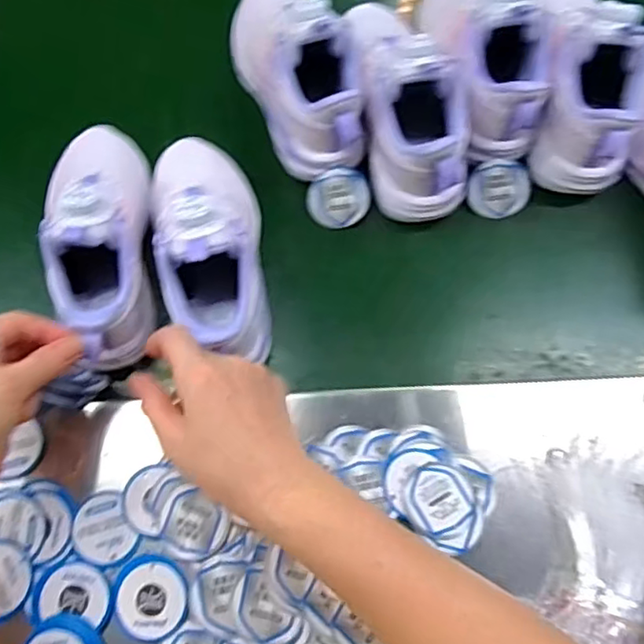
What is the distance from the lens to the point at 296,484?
330 mm

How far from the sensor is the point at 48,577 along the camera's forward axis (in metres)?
0.397

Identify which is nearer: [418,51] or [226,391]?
[226,391]

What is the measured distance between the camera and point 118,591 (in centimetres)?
39.7

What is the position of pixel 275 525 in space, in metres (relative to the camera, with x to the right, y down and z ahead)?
(-0.026, 0.105, 0.323)

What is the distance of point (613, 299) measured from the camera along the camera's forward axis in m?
0.539

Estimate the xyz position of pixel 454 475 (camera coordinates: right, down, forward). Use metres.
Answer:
(0.088, 0.105, 0.443)

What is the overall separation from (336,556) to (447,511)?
0.450ft

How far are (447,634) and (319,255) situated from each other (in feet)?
1.040

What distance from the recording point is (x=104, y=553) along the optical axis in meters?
0.404

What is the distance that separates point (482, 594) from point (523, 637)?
0.079 feet

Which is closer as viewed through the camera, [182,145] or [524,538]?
[524,538]

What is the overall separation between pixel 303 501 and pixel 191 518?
127 mm

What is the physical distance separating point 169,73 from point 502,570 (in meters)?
0.500

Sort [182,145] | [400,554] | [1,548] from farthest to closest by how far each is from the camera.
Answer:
[182,145] → [1,548] → [400,554]

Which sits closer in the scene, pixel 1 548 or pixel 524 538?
pixel 1 548

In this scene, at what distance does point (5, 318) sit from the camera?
1.203 feet

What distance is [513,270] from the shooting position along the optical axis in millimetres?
533

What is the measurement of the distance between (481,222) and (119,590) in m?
0.403

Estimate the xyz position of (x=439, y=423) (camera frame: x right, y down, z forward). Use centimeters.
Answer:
(8.2, 7.3, 46.5)

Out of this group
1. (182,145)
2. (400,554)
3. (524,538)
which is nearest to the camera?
(400,554)

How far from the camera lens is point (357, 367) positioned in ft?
1.728

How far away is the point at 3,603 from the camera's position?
38.7 centimetres
